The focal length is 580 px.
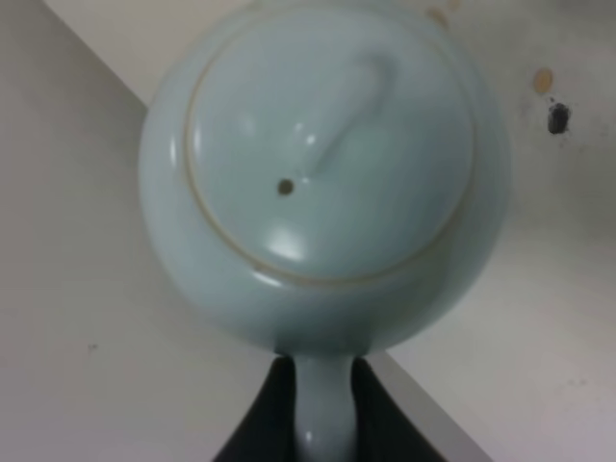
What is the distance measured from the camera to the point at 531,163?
0.20 meters

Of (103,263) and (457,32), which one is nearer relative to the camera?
(457,32)

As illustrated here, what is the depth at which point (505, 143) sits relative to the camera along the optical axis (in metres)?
0.20

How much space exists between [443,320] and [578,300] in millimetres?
82

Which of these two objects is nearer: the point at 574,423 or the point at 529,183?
the point at 529,183

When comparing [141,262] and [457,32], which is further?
[141,262]

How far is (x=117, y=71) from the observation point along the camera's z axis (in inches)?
13.93

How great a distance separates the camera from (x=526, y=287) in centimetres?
24.3

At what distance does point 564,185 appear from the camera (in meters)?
0.20

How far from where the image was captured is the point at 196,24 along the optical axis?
283mm

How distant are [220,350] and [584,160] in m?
0.25

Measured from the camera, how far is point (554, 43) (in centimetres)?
16.9

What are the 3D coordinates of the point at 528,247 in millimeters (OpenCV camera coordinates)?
(86, 8, 228)

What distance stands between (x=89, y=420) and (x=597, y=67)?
0.31 m

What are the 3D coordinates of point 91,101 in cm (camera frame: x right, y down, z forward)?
(-13.9, -8.1, 38.0)

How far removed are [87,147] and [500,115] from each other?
0.905 feet

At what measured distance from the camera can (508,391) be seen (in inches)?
11.77

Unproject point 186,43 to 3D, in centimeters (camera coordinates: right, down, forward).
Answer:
(-6.2, -9.4, 30.0)

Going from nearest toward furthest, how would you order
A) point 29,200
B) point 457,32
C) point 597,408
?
point 457,32
point 597,408
point 29,200

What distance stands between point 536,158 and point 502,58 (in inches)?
1.45

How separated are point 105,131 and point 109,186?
3.6 centimetres

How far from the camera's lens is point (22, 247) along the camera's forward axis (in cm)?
35.4

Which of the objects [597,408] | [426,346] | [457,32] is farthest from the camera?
[426,346]
